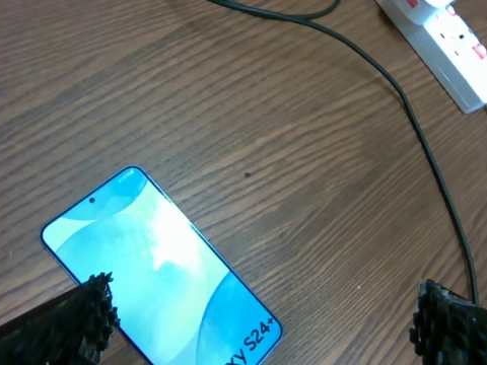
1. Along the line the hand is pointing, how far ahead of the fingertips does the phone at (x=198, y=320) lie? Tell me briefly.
About 81 mm along the axis.
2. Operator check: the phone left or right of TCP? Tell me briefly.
Left.
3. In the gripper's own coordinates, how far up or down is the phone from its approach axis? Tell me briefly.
102 mm down in the tool frame.
